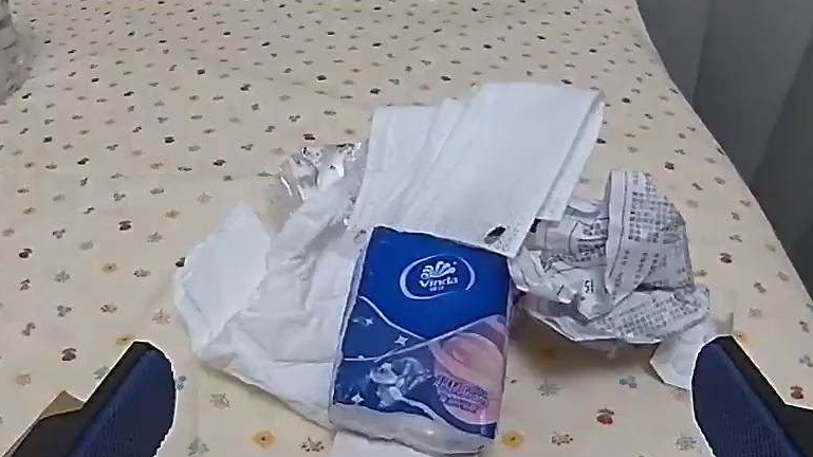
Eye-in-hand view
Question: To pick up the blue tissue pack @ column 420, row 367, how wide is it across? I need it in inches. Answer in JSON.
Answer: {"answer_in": 2.1}

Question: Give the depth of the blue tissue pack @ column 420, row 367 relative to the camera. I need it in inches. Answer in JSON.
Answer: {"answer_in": 7.6}

